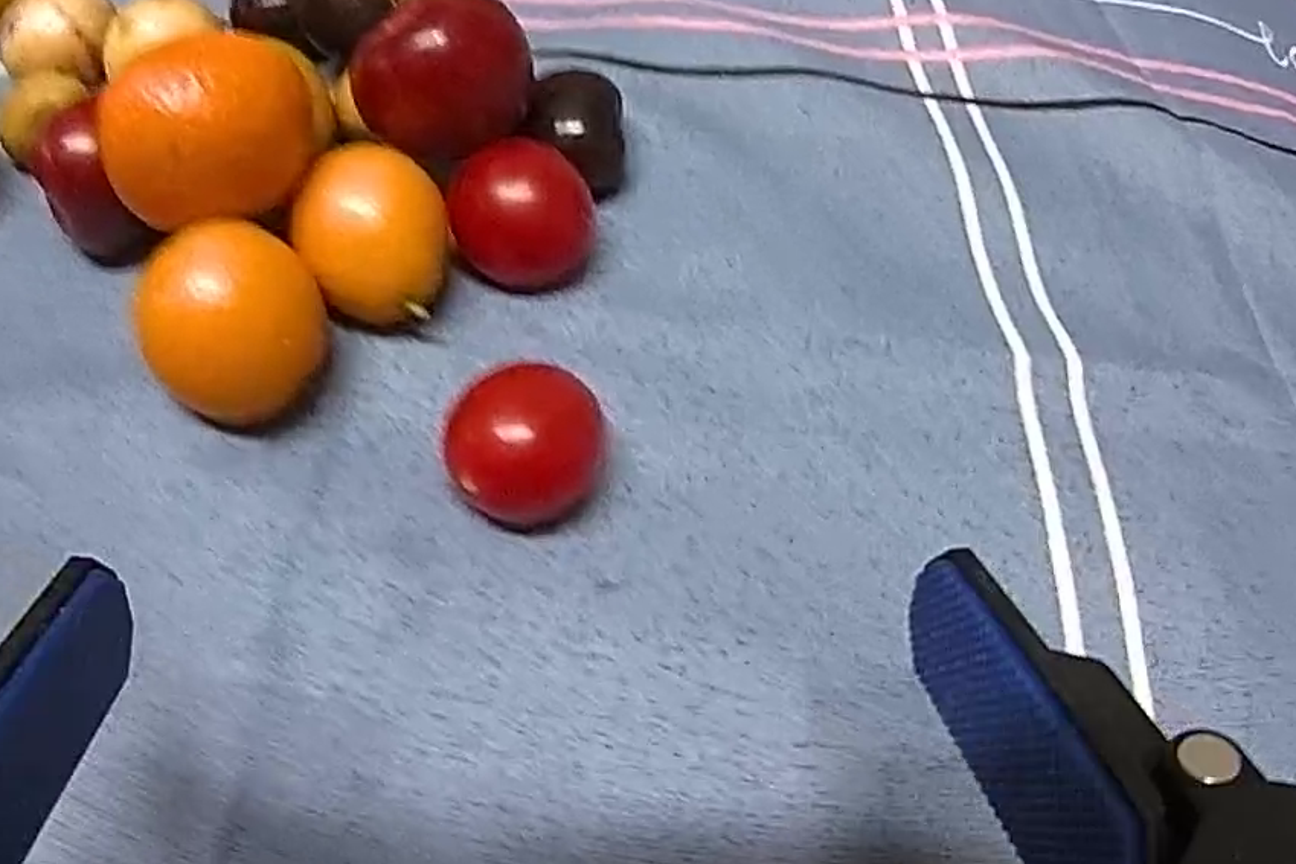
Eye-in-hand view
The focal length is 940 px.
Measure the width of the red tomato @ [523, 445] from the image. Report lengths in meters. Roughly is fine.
My estimate is 0.03 meters.
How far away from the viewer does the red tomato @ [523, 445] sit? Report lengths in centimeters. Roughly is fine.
Looks like 16 centimeters.
